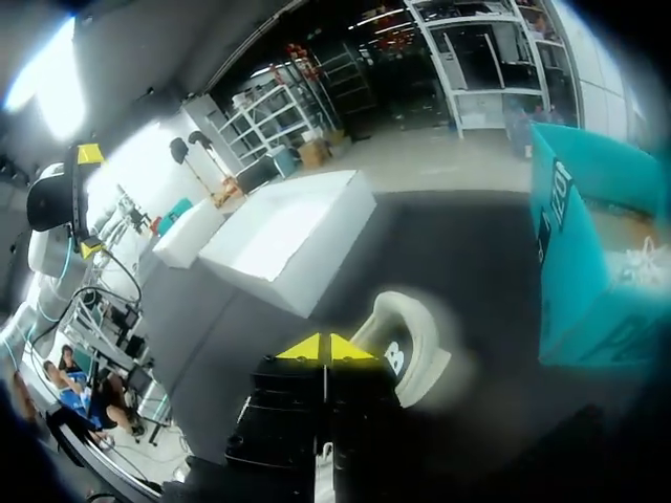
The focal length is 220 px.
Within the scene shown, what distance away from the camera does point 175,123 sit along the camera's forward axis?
10.475 ft

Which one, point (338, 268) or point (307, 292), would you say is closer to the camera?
point (307, 292)

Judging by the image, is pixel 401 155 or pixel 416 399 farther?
pixel 401 155

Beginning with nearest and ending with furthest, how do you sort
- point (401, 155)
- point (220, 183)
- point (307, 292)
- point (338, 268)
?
point (307, 292) < point (338, 268) < point (401, 155) < point (220, 183)

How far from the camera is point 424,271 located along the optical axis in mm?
309

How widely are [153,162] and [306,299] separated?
4.615 m

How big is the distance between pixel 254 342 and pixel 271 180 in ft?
4.364

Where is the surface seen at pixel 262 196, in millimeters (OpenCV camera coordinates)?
(-199, -170, 632)

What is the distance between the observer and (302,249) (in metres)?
0.328

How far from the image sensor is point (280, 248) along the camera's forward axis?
1.705ft

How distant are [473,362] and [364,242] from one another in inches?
11.12

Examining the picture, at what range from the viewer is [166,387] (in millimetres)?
380

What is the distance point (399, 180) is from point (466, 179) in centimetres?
62.7

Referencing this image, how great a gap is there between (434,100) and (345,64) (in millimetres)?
2034

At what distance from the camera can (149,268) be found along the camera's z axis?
1.371m

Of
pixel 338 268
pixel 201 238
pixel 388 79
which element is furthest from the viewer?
pixel 388 79

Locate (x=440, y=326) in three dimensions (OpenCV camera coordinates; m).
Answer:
(0.141, 0.092, 0.242)

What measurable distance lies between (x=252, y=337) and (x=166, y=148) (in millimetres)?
4708

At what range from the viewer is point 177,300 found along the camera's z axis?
26.15 inches

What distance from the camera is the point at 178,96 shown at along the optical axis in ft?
9.965

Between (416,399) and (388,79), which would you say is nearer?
(416,399)

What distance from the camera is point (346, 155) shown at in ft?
9.805

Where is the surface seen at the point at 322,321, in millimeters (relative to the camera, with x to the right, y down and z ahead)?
(-10, 107, 334)
